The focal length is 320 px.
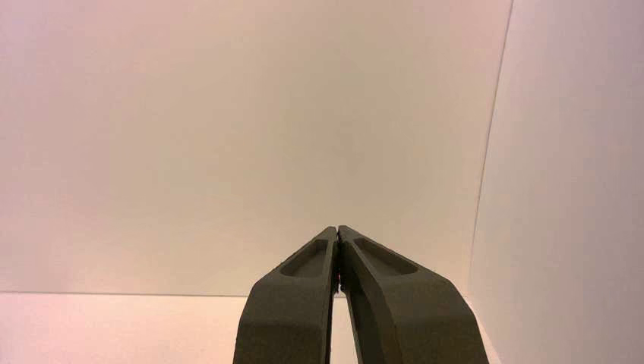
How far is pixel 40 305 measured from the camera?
66.3 cm

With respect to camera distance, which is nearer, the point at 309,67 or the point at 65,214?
the point at 309,67

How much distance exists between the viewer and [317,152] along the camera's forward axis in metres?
0.538

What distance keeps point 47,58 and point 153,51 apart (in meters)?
0.170

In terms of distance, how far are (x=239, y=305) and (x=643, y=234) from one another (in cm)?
61.2

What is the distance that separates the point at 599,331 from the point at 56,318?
86.8cm

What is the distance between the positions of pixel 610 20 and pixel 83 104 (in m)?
0.696

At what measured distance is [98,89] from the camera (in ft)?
1.670

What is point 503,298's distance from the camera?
0.507 metres

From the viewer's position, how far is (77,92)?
1.680 feet

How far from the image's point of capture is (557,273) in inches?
15.44

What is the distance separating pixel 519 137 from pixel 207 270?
1.889ft

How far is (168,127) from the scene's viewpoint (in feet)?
1.727

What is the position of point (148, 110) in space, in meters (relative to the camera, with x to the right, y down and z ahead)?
(-0.272, -0.119, 0.518)

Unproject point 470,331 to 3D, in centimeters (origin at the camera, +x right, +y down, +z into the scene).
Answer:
(3.3, 3.2, 6.9)

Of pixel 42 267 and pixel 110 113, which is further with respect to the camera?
pixel 42 267

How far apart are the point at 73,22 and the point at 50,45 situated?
5.4 cm

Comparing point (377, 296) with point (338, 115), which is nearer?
point (377, 296)

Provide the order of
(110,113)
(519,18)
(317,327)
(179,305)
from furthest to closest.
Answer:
(179,305) > (110,113) > (519,18) > (317,327)

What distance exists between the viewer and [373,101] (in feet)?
1.671

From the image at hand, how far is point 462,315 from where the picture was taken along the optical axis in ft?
0.230

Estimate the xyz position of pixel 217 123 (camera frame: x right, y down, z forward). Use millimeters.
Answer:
(-161, -97, 523)

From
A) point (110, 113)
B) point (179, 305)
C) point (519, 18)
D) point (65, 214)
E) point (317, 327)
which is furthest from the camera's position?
point (179, 305)
